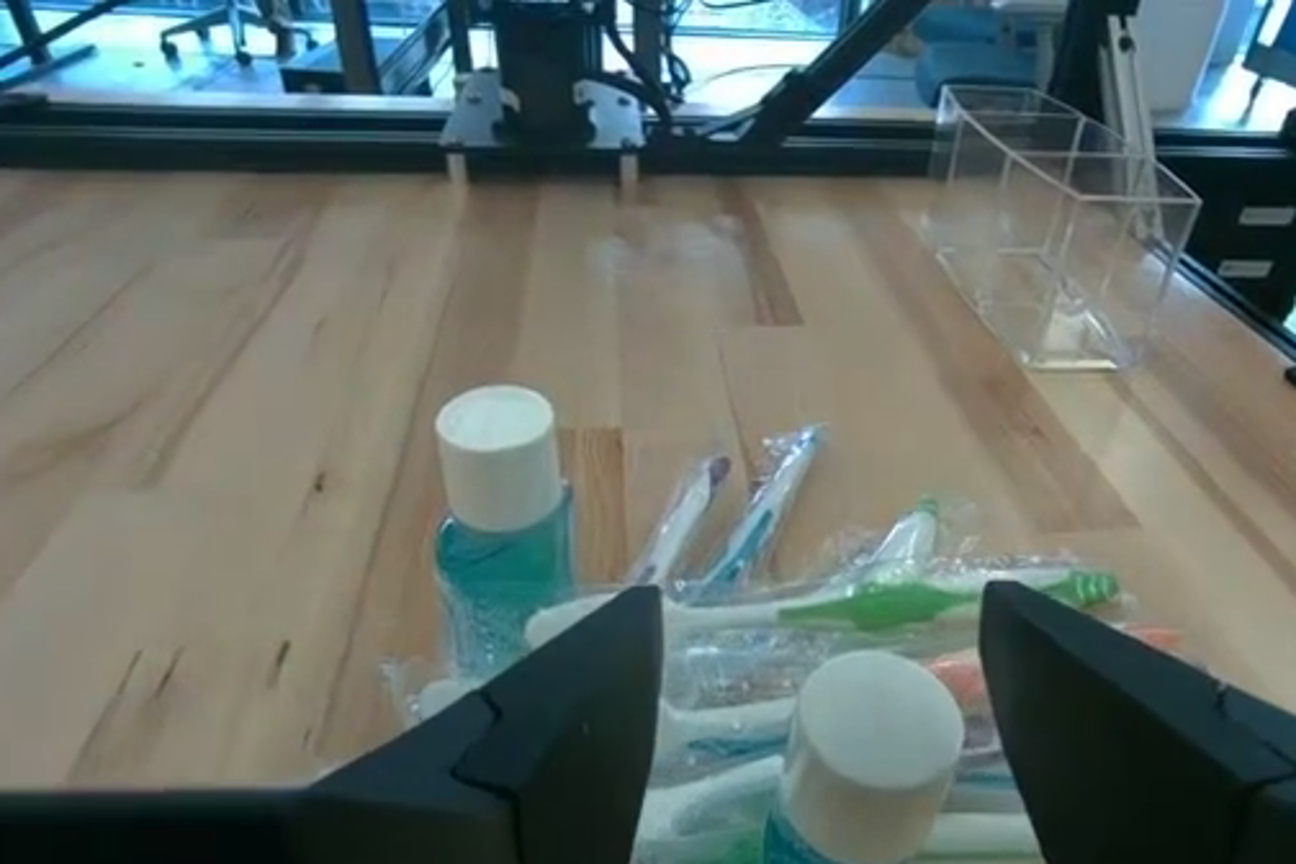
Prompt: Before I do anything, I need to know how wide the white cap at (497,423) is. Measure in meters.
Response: ~0.022 m.

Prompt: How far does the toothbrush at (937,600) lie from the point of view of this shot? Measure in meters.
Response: ~0.220 m.

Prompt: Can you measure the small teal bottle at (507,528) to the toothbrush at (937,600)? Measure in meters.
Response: ~0.113 m.

